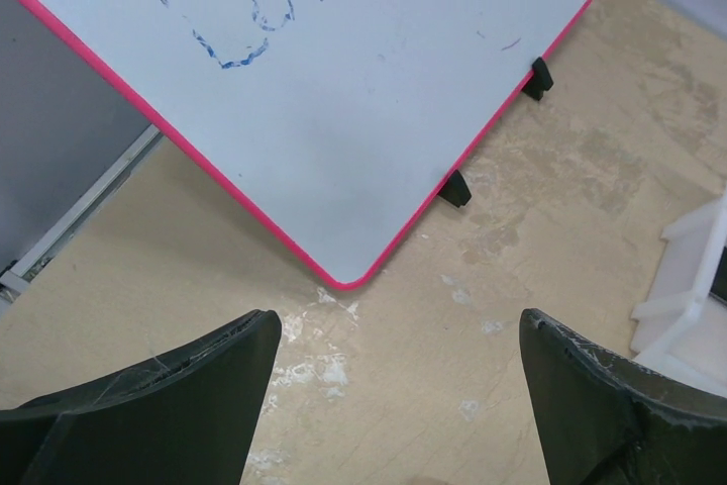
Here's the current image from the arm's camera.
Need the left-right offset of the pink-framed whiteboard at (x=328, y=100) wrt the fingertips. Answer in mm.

left 52 millimeters

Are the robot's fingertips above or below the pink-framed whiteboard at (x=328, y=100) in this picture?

below

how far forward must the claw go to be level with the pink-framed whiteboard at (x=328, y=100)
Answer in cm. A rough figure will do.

about 18 centimeters

